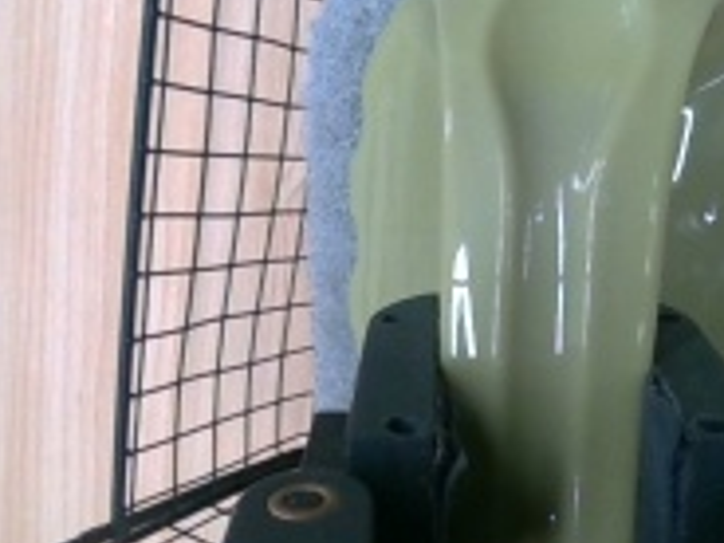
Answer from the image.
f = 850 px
Operator: If you measured from the camera, would the surface at x=572, y=336 or the surface at x=68, y=123 be closer?
Robot: The surface at x=572, y=336 sits closer.
Operator: If you measured from the camera, would the olive-green scrubber at x=588, y=241 or the surface at x=53, y=127 be closer?
Robot: The olive-green scrubber at x=588, y=241 sits closer.
Operator: If you measured from the camera, would the surface at x=607, y=273 or the surface at x=261, y=446 be closer?
Robot: The surface at x=607, y=273 sits closer.
Operator: If you measured from the camera, would the surface at x=198, y=470 or the surface at x=714, y=214 be closer?
Robot: The surface at x=714, y=214 sits closer.
Operator: Between the surface at x=572, y=336 and the surface at x=714, y=214, what's the distance? No need to be exact.
Robot: Just about 1 in.
